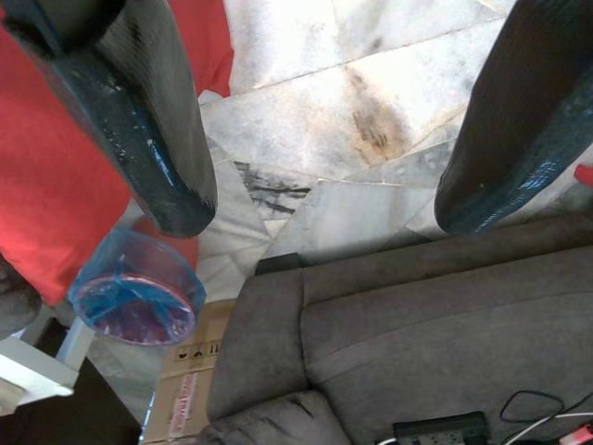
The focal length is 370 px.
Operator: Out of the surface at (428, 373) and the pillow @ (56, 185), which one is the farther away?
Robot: The surface at (428, 373) is deeper.
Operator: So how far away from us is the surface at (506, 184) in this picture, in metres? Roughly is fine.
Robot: 0.07m from the camera.
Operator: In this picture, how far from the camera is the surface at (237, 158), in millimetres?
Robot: Its depth is about 874mm.
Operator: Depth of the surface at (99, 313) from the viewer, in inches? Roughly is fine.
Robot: 34in or so.
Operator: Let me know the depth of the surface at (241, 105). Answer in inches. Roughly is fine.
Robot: I'd estimate 31in.
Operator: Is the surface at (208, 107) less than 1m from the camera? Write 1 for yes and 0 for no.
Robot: 1
